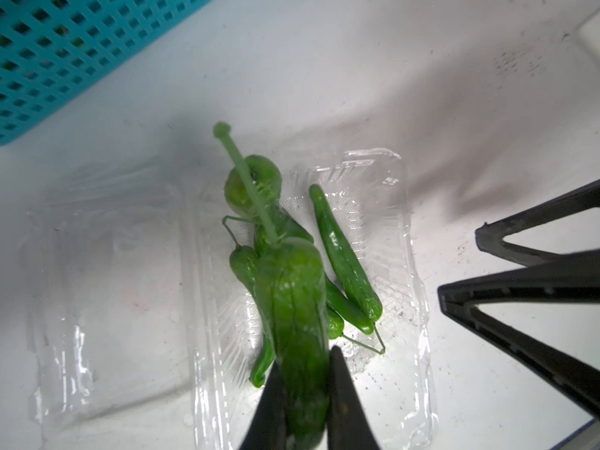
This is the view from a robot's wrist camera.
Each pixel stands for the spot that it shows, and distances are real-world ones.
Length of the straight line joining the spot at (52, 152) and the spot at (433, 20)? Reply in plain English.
Somewhere around 0.307 m.
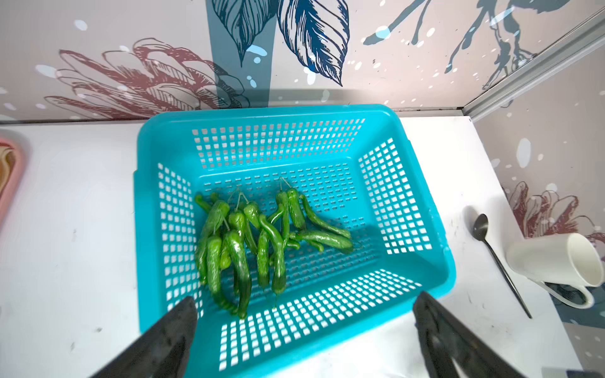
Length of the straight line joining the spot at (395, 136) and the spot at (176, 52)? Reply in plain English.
Somewhere around 0.327 m.
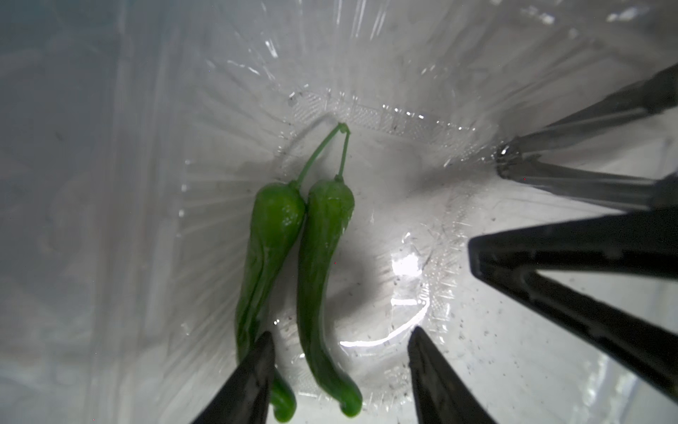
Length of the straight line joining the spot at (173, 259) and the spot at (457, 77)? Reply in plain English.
Somewhere around 0.145 m.
